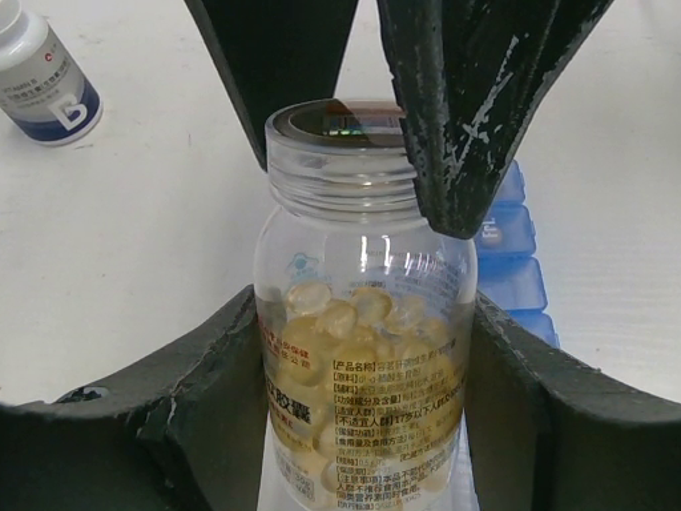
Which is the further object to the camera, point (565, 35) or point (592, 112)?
point (592, 112)

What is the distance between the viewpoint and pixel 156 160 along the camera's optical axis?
1.048 ft

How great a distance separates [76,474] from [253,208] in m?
0.245

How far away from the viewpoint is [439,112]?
0.250ft

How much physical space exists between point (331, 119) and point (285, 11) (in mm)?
36

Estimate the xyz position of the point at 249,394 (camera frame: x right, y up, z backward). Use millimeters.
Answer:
(-19, -30, -113)

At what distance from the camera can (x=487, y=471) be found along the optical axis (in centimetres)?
11.0

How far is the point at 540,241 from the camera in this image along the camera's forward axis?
10.37 inches

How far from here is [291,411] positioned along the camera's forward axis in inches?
4.60

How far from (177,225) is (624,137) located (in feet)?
0.850

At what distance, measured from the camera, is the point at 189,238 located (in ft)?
0.951

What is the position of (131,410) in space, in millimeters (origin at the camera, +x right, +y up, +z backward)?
(-25, -18, -63)

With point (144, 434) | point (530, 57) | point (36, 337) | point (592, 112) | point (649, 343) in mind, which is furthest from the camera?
point (592, 112)

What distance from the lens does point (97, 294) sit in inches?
11.04

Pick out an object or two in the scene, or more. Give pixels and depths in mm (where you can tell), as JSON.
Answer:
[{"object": "small bottle", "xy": [23, 61], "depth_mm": 284}, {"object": "clear bottle", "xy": [362, 365]}, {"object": "pill bottle", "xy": [362, 245], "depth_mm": 97}]

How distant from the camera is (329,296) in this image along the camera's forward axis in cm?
10.1

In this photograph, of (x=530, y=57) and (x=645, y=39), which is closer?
(x=530, y=57)

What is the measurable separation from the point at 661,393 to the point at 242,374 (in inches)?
7.92
